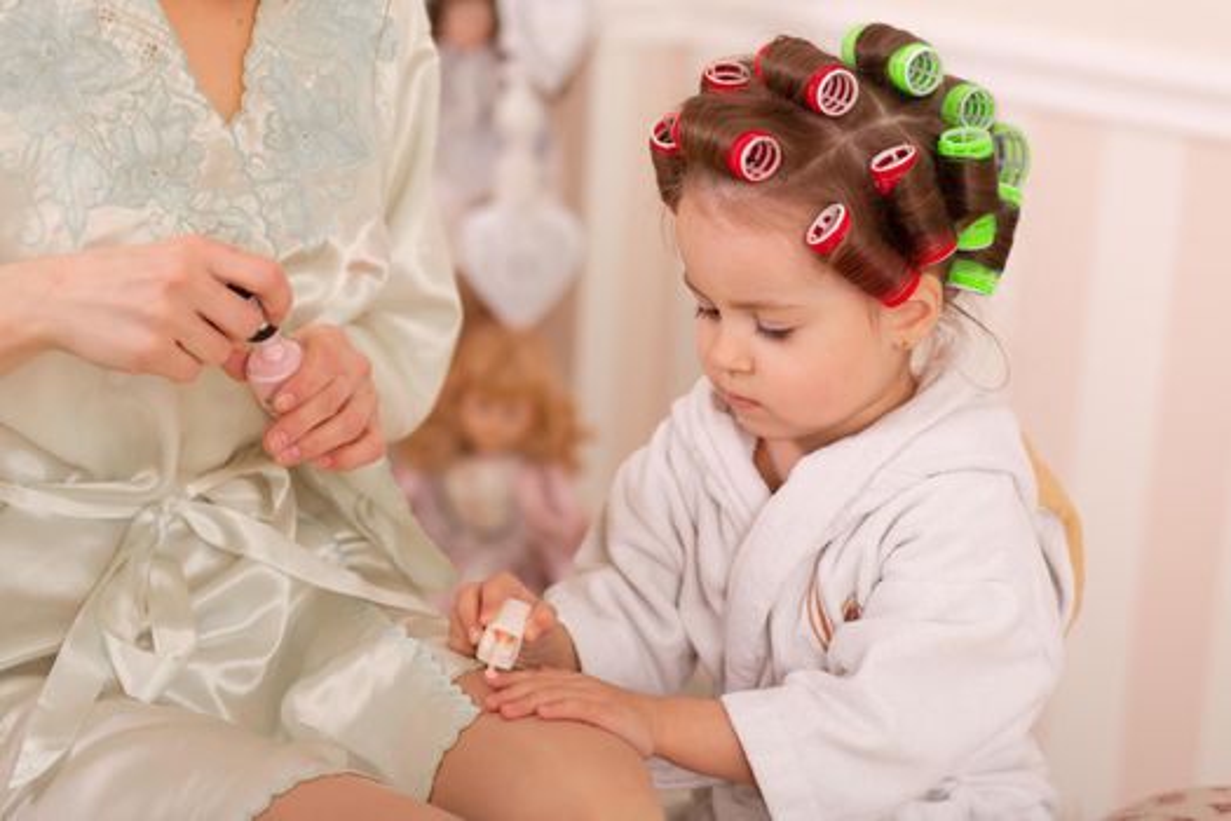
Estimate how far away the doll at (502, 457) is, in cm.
242.8
